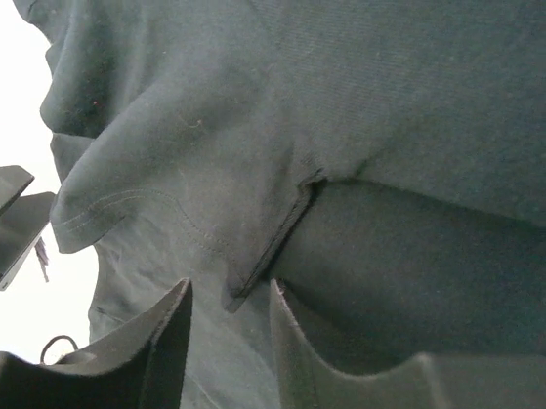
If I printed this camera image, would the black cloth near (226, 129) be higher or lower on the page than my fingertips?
higher
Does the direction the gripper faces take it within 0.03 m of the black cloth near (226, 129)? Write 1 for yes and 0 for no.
0
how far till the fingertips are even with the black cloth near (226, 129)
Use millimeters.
30 mm
